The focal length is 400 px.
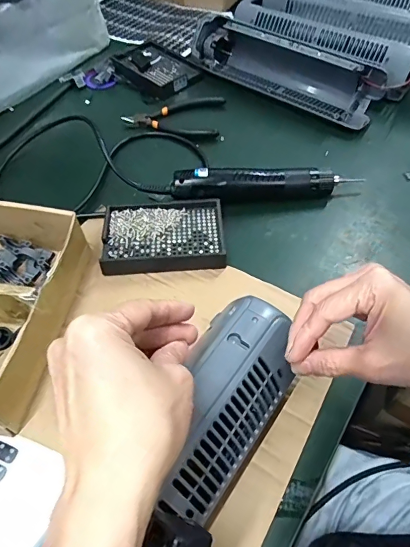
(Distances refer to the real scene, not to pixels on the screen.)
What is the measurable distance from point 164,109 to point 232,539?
0.538m

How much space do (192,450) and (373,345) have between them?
0.137m

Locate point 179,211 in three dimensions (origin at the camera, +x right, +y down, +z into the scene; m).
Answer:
(-0.029, -0.073, 0.472)

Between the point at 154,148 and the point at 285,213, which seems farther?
the point at 154,148

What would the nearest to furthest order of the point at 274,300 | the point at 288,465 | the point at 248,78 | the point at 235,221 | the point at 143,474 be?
1. the point at 143,474
2. the point at 288,465
3. the point at 274,300
4. the point at 235,221
5. the point at 248,78

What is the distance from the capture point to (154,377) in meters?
0.196

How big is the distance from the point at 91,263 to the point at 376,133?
0.436 m

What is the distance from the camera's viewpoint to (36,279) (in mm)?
437

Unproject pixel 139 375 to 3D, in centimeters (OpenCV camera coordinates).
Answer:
(-3.1, 4.8, 19.1)

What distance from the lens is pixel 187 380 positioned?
216 millimetres

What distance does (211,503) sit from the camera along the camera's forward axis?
27.9 centimetres

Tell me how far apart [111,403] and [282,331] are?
172 mm

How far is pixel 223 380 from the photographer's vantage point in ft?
0.948

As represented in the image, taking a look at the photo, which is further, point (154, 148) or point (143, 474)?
point (154, 148)

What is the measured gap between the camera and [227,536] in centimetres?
30.6

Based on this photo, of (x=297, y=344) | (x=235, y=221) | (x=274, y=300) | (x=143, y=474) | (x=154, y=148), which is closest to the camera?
(x=143, y=474)

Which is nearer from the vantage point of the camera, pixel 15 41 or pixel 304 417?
pixel 304 417

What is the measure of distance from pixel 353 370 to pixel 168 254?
0.234 meters

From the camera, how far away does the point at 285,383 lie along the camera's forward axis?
1.053 feet

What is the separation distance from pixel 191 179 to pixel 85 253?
0.147m

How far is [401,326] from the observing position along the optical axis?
25.4 cm

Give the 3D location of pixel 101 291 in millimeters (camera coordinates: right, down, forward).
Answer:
(-111, 19, 431)

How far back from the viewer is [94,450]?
173mm
